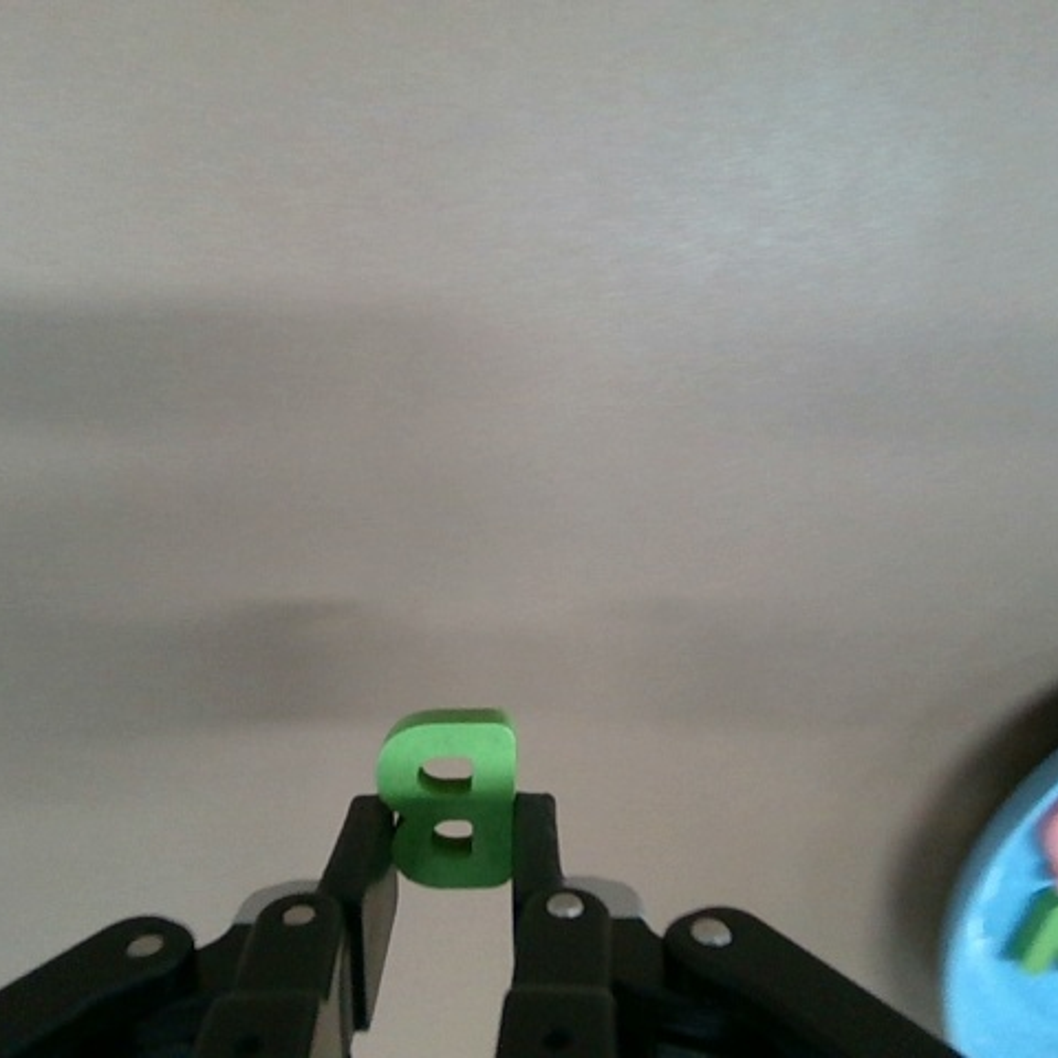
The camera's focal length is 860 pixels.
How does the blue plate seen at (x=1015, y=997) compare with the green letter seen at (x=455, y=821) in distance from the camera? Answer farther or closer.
farther
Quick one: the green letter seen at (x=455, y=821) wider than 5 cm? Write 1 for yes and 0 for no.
0
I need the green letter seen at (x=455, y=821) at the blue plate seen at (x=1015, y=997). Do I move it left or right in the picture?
right
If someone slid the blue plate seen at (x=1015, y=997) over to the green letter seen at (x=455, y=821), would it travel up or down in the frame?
up
